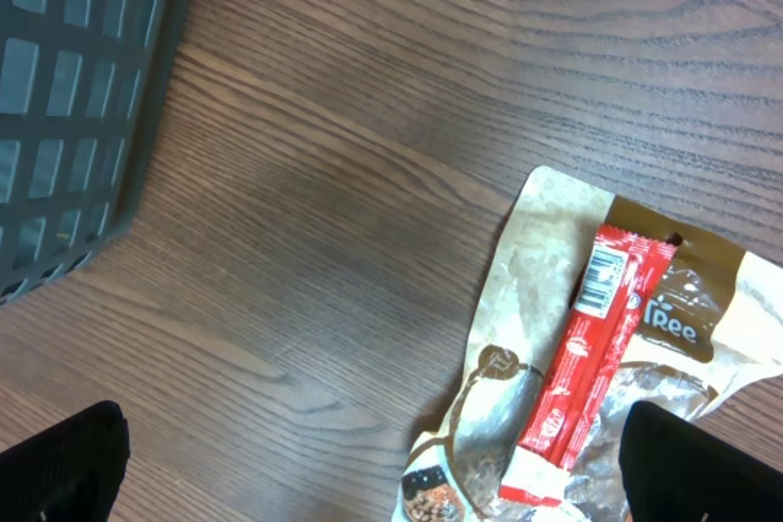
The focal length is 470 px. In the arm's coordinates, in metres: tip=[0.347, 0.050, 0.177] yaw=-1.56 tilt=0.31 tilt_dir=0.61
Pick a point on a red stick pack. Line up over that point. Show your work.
Red stick pack: pixel (630, 260)
Spot straight below the gripper: (422, 258)
Error right in the image ≈ 0.097 m
Error up in the image ≈ 0.011 m
Image right, in the arm's axes = (cos(yaw), sin(yaw)) = (cos(-1.56), sin(-1.56)) = (0.011, -1.000)
Image up, in the arm's axes = (-sin(yaw), cos(yaw)) = (1.000, 0.011)
Move = error right · image right + error up · image up = 0.097 · (0.011, -1.000) + 0.011 · (1.000, 0.011) = (0.012, -0.097) m
New position = tip + move = (0.347, 0.050) + (0.012, -0.097) = (0.359, -0.047) m
Distance to move = √(0.012² + (-0.097)²) = 0.098 m
Lined up already (within 0.02 m)? 0.098 ≥ 0.02, so no
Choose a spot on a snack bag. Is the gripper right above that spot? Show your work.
Snack bag: pixel (717, 338)
Spot straight below the gripper: (422, 258)
Error right in the image ≈ 0.146 m
Error up in the image ≈ -0.029 m
Image right, in the arm's axes = (cos(yaw), sin(yaw)) = (cos(-1.56), sin(-1.56)) = (0.011, -1.000)
Image up, in the arm's axes = (-sin(yaw), cos(yaw)) = (1.000, 0.011)
Move = error right · image right + error up · image up = 0.146 · (0.011, -1.000) + (-0.029) · (1.000, 0.011) = (-0.027, -0.146) m
New position = tip + move = (0.347, 0.050) + (-0.027, -0.146) = (0.320, -0.096) m
Distance to move = √((-0.027)² + (-0.146)²) = 0.148 m
Lined up (within 0.02 m)? 0.148 ≥ 0.02, so no
